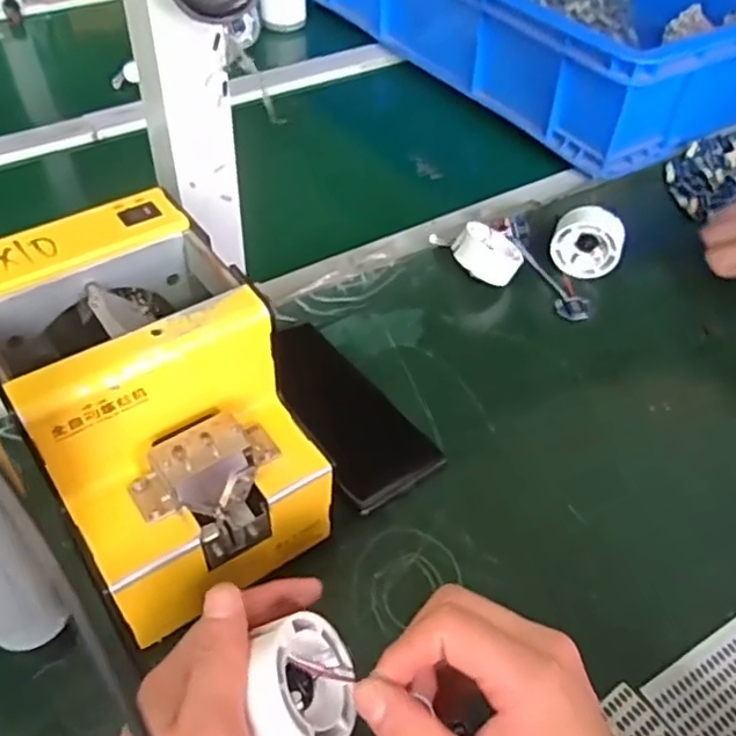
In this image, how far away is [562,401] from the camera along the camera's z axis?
19.68 inches

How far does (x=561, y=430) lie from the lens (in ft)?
1.57

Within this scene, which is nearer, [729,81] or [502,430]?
[502,430]

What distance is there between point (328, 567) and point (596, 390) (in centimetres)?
24.4

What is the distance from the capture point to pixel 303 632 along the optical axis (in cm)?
28.9

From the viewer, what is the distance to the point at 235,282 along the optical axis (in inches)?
14.06

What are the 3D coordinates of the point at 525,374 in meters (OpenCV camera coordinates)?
(0.117, 0.006, 0.518)

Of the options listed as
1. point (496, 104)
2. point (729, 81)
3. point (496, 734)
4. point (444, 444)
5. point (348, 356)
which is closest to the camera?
point (496, 734)

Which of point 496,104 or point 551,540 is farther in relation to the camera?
point 496,104

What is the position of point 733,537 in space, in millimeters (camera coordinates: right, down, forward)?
(223, 104, 423)

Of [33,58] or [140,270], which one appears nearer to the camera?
[140,270]

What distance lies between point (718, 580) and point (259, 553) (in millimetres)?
265

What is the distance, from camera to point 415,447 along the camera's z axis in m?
0.45

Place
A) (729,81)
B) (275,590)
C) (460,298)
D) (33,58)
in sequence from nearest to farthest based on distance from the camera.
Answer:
(275,590)
(460,298)
(729,81)
(33,58)

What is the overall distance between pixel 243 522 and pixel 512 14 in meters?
0.58

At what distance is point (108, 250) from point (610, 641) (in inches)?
13.45

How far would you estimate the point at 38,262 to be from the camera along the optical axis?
351mm

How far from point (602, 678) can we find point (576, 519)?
0.318 ft

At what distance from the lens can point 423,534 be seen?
1.364 feet

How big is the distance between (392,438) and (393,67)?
1.970 feet

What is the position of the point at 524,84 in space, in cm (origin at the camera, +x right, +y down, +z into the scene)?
(15.8, -28.5, 72.1)

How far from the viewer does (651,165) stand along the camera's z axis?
2.293ft

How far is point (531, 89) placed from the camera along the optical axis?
716 mm
